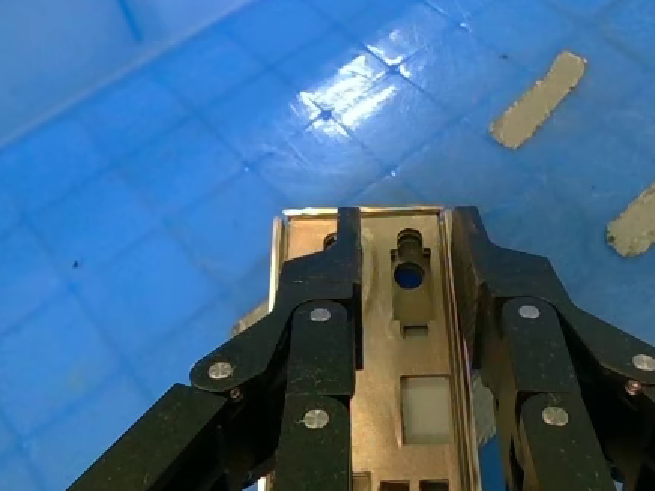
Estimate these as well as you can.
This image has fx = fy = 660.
The camera sees the plate @ (410,341) at a depth of 15.7 centimetres.
The depth at the spot at pixel (32,113) is 22.7 centimetres.
Seen from the camera, the spot at pixel (589,245) lies at a depth of 18.5 centimetres.
In camera coordinates, the spot at pixel (544,72) has a depth of 21.8 centimetres.
The z-distance from the camera to the spot at pixel (20,382) is 18.5 centimetres.
Seen from the camera, the spot at pixel (268,8) lies at a depth of 24.8 centimetres.
The range from the camera to the spot at pixel (92,83) is 23.3 centimetres.
